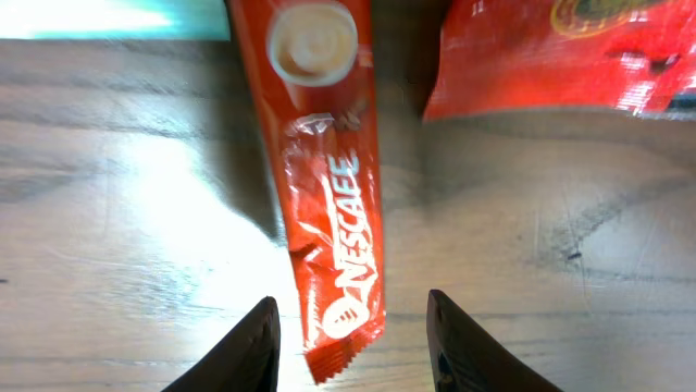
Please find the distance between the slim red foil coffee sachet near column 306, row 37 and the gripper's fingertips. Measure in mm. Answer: 71 mm
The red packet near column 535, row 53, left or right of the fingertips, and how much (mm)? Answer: right: 43 mm
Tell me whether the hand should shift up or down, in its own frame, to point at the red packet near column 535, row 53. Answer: up
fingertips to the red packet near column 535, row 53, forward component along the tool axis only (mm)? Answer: 14 mm
